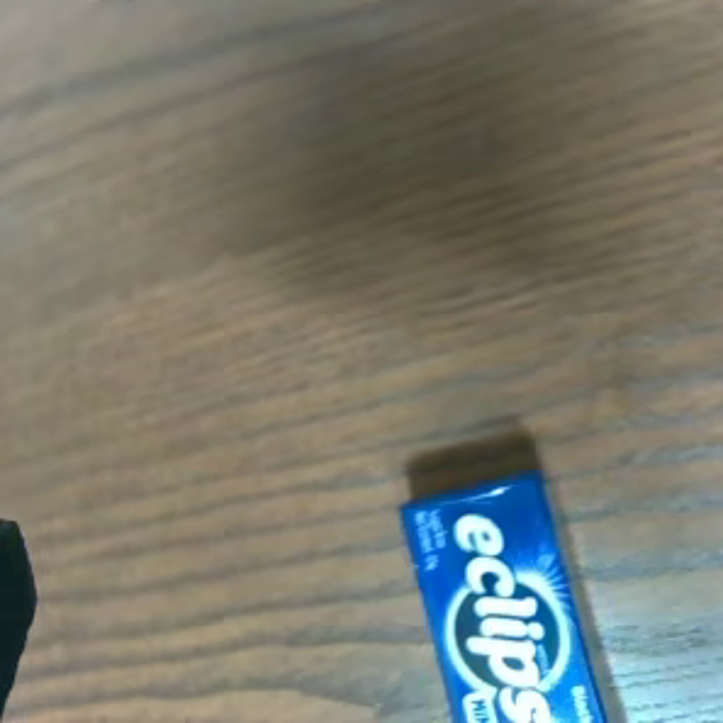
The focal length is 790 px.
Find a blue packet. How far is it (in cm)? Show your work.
Pixel: (480, 529)
Endpoints: (430, 631), (569, 595)
Apparent span = √((569 − 430)² + (631 − 595)²) = 144 px
True span ≈ 3.6 cm
Distance from the camera = focal length × true span / apparent span = 790 × 3.6 / 144 = 19.8 cm
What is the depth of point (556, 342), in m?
0.222
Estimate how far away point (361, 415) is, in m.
0.234
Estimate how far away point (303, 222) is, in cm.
24.6
